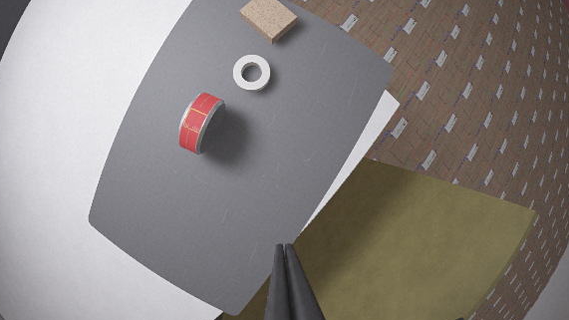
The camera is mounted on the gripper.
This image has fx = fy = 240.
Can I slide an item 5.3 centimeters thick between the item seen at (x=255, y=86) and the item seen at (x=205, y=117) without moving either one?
no
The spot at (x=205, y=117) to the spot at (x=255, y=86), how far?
10.0 centimeters
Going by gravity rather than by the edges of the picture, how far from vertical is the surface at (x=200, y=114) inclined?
71 deg
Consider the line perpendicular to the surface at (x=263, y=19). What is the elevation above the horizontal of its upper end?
90 deg
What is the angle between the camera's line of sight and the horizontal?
83 deg
